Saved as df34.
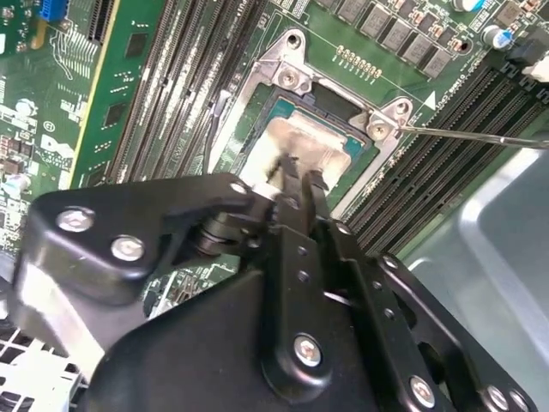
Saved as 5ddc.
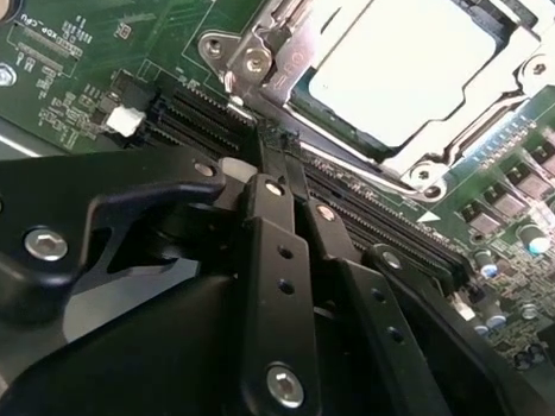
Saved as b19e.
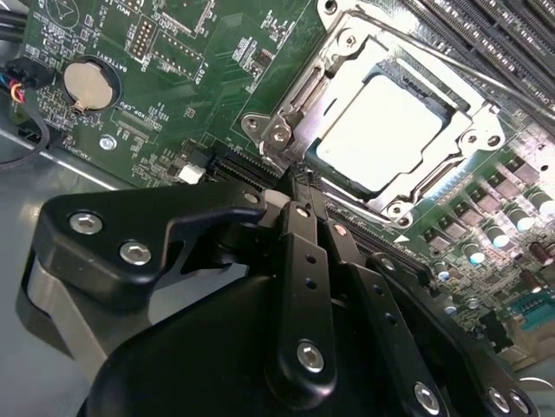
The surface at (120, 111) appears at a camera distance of 154 millimeters.
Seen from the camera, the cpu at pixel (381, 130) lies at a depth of 146 millimeters.
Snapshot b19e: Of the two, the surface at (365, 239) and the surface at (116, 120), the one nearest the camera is the surface at (116, 120).
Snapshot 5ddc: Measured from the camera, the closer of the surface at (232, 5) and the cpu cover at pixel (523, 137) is the surface at (232, 5).
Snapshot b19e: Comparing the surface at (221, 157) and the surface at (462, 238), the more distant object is the surface at (462, 238).
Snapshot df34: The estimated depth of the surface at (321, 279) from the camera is 86 millimeters.
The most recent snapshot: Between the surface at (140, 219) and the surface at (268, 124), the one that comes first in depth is the surface at (140, 219).
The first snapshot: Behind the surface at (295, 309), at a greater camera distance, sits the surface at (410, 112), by 82 millimeters.
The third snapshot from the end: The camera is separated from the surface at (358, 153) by 160 millimeters.
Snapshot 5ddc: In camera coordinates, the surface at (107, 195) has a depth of 84 millimeters.
